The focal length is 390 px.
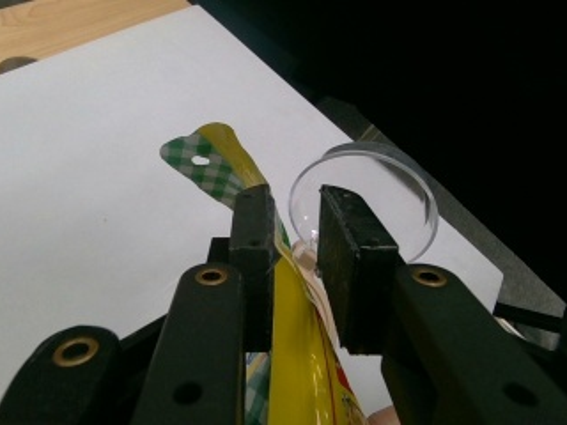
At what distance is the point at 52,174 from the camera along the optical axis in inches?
11.67

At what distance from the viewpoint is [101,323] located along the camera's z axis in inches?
10.31

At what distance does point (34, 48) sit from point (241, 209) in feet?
1.315

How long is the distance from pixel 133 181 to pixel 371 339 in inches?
11.32

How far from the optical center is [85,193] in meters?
0.301

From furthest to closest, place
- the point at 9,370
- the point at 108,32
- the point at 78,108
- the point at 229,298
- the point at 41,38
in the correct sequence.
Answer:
the point at 108,32, the point at 41,38, the point at 78,108, the point at 9,370, the point at 229,298

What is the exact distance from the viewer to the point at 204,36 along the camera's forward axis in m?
0.457

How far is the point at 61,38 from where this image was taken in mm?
391

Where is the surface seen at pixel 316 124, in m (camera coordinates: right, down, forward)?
(0.039, -0.105, 0.464)

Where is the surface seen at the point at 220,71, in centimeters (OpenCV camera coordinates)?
(-7.3, -16.2, 43.8)

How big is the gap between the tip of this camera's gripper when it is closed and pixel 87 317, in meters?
0.215

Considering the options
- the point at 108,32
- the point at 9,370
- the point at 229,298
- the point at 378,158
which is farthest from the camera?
the point at 108,32

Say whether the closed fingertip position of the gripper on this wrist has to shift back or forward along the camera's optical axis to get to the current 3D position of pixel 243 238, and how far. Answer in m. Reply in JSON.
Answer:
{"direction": "back", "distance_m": 0.029}

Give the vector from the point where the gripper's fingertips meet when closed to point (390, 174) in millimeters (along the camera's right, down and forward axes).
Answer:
(51, -21, 83)

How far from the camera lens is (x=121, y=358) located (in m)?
0.061

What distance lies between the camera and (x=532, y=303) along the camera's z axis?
1.502 metres

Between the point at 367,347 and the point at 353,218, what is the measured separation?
29 mm

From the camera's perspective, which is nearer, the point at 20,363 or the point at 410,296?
the point at 410,296

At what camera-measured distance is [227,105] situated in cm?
41.7

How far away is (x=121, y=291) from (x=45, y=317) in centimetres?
5.2

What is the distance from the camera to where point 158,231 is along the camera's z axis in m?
0.313

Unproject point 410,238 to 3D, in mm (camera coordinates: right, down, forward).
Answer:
(67, 14, 208)

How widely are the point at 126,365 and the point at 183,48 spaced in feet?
1.427

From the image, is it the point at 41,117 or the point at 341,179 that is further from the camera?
the point at 41,117

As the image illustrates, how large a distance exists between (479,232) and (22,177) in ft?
5.158

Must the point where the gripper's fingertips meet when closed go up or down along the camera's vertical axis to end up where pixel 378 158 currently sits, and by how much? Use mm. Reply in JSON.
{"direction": "up", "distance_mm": 29}

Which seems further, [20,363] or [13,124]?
[13,124]
